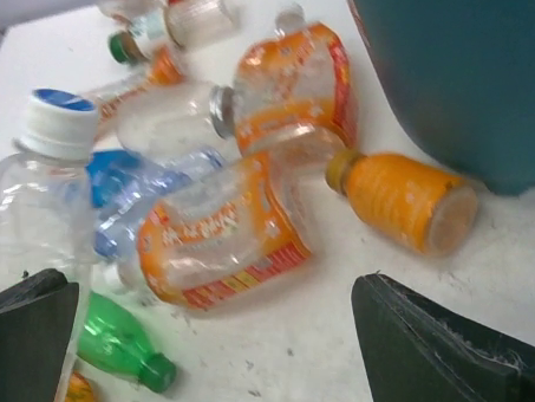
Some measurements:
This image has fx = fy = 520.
[request] A vertical partition drawn in the image halfway between the small orange juice bottle located at (411, 200) and the green bottle located at (119, 352) splits the picture in two. Which part holds the small orange juice bottle located at (411, 200): left or right? Format: JSON
[reply] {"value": "right"}
[request] If the photo were flipped vertically, which side would the green bottle located at (119, 352) be on, right or left? Format: JSON
[reply] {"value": "left"}
[request] When handing tools across in bottom-to-top image order, which of the small orange juice bottle located at (411, 200) or the green bottle located at (119, 352) passes over first? Format: JSON
[reply] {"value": "the green bottle"}
